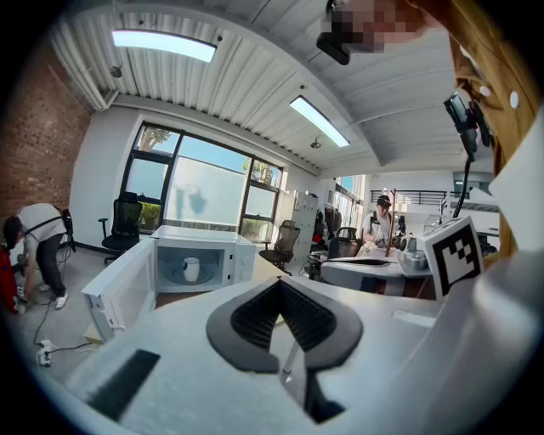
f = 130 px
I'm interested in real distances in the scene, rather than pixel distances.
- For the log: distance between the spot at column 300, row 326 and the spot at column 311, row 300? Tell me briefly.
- Looks like 28 mm.
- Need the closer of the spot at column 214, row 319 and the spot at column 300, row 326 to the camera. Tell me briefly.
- The spot at column 214, row 319.
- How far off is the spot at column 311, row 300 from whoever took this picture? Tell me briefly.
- About 71 mm from the camera.
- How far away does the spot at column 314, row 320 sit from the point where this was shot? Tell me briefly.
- Roughly 66 mm from the viewpoint.
